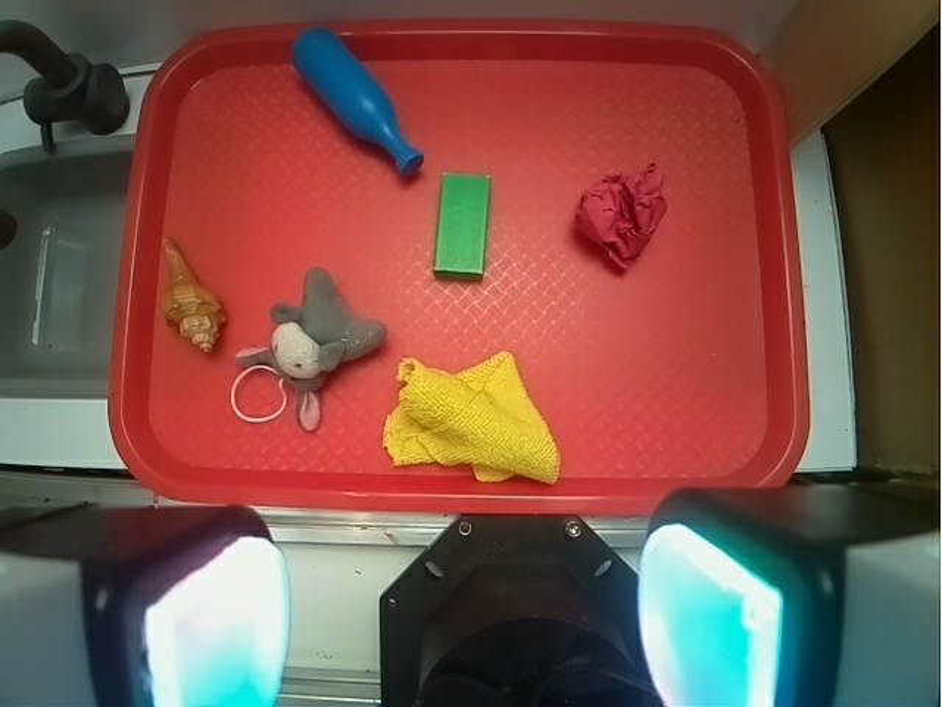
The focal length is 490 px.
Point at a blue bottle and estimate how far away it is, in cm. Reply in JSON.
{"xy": [355, 100], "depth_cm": 28.5}
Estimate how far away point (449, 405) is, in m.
0.250
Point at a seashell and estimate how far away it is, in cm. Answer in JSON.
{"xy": [193, 299], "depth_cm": 27.4}
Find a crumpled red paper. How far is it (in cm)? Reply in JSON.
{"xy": [623, 215], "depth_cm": 27.2}
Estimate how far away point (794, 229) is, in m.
0.285
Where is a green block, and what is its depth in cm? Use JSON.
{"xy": [462, 224], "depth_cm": 28.6}
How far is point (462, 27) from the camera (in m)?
0.303
